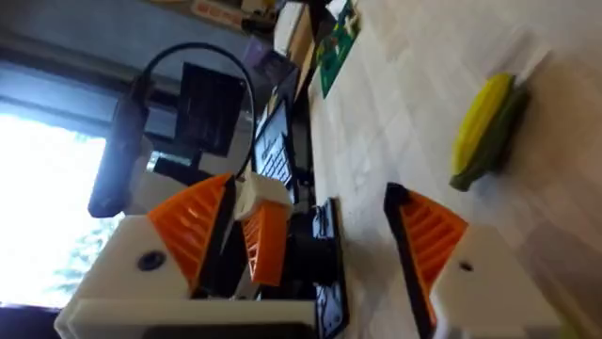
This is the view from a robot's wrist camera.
How long is the yellow vegetable @ [487, 102] please, in inches? Just the number.
Answer: 3.0
What's the grasp width for the yellow vegetable @ [487, 102], in inches? Just the number.
Answer: 0.7
Find the distance between the yellow vegetable @ [487, 102] and the camera. Answer in inches. Just the number.
Answer: 10.1
